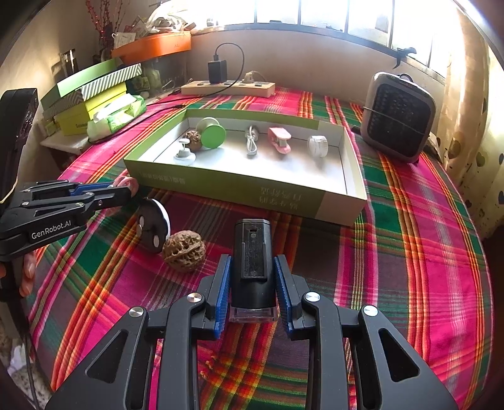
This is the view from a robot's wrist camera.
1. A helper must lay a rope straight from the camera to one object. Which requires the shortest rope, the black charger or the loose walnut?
the loose walnut
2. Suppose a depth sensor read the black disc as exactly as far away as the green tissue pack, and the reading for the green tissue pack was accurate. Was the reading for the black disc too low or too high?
too high
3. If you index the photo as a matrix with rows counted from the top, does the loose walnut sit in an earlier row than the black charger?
no
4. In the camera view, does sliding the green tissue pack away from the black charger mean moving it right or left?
left
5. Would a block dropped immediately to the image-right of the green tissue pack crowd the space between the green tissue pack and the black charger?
yes
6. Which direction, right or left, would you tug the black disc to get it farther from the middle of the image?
left
